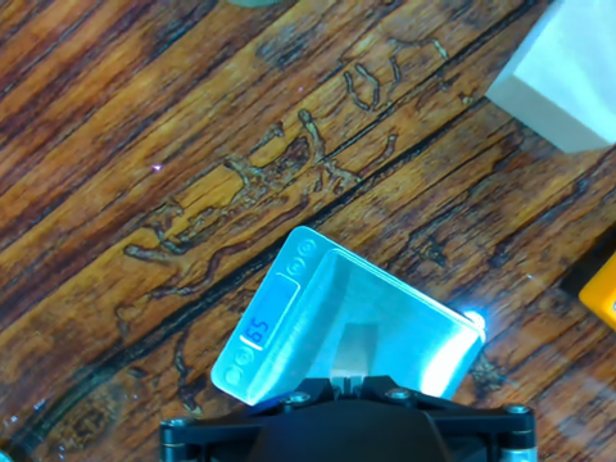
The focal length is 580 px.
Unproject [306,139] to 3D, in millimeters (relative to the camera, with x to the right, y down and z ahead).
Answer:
(-1, -52, 329)

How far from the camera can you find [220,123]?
33.2cm

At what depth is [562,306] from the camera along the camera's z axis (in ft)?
1.058

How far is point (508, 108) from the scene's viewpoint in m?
0.309

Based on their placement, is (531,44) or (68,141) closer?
(531,44)

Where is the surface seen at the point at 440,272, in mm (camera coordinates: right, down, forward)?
(76, 24, 327)

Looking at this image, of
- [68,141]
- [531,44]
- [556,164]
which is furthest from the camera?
[68,141]

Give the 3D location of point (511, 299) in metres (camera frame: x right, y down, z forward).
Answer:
(0.117, 0.039, 0.325)

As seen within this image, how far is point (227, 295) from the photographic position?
0.337m

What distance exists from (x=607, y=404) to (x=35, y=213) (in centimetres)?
34.6

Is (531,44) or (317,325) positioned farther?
(317,325)

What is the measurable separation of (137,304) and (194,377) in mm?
53

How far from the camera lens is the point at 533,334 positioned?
325 mm

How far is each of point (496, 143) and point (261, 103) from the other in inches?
5.28

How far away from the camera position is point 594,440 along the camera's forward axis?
326mm

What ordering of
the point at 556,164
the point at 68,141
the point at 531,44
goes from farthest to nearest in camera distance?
the point at 68,141
the point at 556,164
the point at 531,44

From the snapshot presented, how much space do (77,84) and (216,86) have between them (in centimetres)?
7.7

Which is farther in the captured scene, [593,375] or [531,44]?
[593,375]

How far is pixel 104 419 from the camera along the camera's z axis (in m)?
0.347

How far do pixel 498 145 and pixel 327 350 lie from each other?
0.150m

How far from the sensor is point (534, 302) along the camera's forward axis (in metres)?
0.324

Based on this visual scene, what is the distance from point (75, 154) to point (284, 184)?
0.119 meters

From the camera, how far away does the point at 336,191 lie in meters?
0.329
